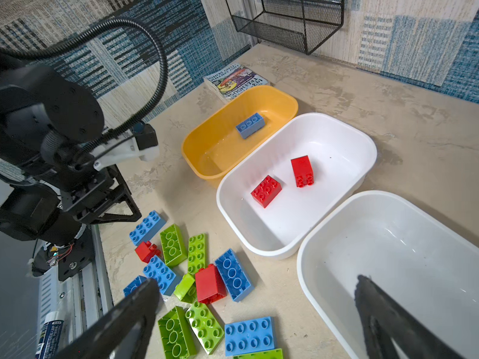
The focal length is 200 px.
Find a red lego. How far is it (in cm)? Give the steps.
Pixel: (269, 188)
Opposite edges: (257, 201), (276, 180)
Size in pixels = sqrt((276 - 257)^2 + (201 - 180)^2) = 28 px
Real size: about 4.9 cm
Distance = focal length * real size / size in pixels = 200 * 4.9 / 28 = 35.0 cm
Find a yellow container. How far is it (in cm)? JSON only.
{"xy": [215, 148], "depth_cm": 49.0}
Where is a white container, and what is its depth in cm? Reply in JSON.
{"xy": [273, 228], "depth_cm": 34.4}
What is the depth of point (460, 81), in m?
0.395
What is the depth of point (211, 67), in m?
0.767
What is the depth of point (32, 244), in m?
0.486
